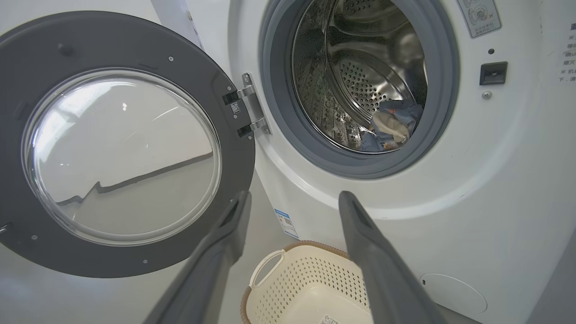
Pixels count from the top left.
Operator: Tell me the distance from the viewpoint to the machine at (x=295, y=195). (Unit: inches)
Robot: About 20.6 inches from the camera.
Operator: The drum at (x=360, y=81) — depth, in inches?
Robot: Close to 22.1 inches.
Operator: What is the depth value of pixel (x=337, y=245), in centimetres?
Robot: Roughly 51.1 centimetres from the viewpoint.
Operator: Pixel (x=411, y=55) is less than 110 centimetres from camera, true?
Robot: Yes.
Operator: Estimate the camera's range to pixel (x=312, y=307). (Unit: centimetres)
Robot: About 48.6 centimetres.
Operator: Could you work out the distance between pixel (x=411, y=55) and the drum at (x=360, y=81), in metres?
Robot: Roughly 0.127 metres in a straight line.
